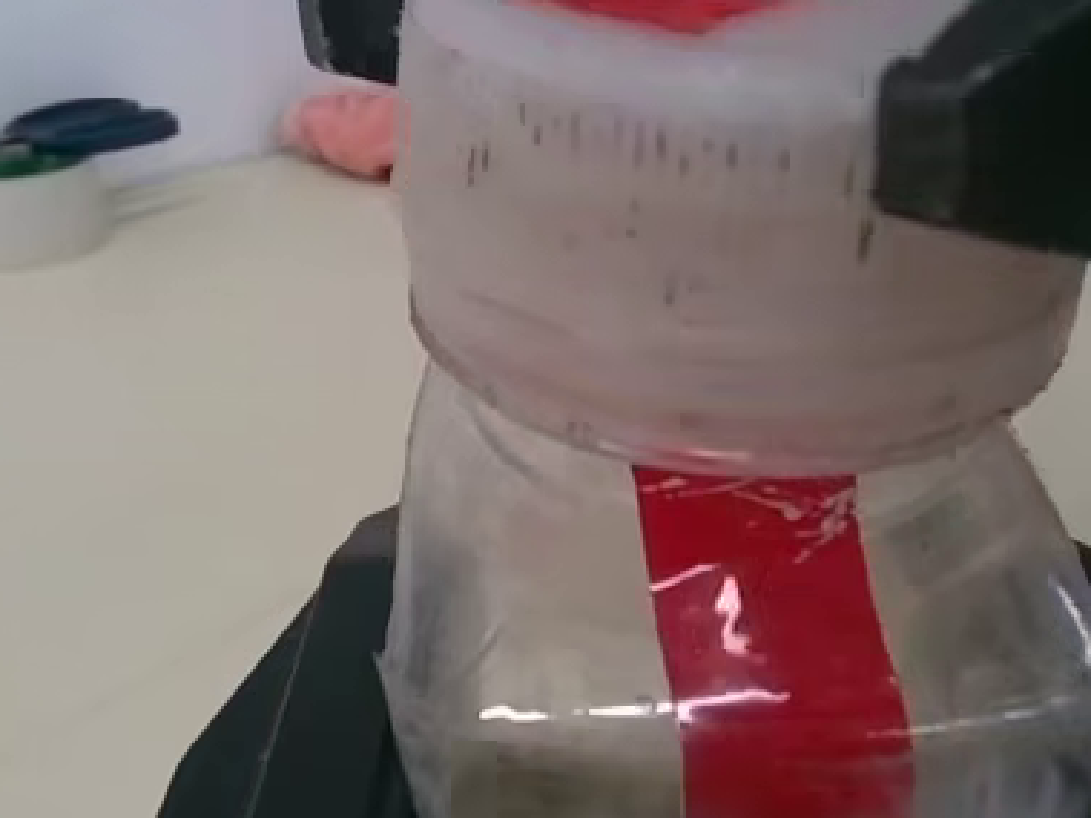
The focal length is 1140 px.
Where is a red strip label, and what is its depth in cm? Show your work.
Pixel: (796, 741)
Endpoints: (686, 792), (912, 770)
Span in pixels = sqrt((912 - 686)**2 + (792 - 770)**2) = 227 px
Physical span ~ 1.1 cm
Depth = focal length * physical span / span in pixels = 1140 * 1.1 / 227 = 5.5 cm
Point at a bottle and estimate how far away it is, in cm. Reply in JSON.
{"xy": [750, 678], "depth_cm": 5.7}
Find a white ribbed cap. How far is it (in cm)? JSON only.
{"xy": [661, 268], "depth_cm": 5.6}
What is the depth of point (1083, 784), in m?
0.06
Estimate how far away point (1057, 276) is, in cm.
6.2
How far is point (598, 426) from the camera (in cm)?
6.0
